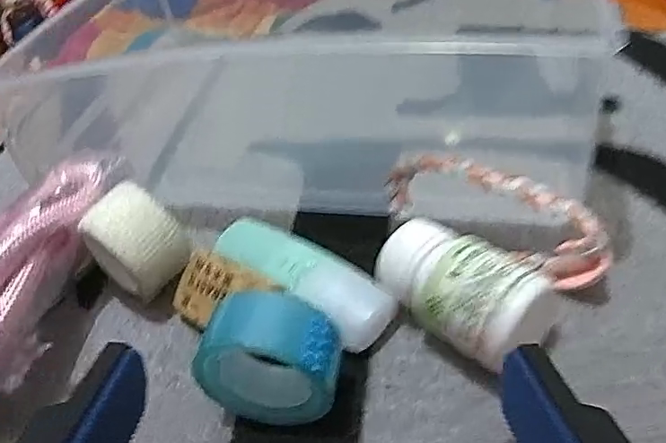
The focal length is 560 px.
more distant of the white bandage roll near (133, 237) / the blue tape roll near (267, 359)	white bandage roll
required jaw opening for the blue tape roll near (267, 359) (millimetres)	36
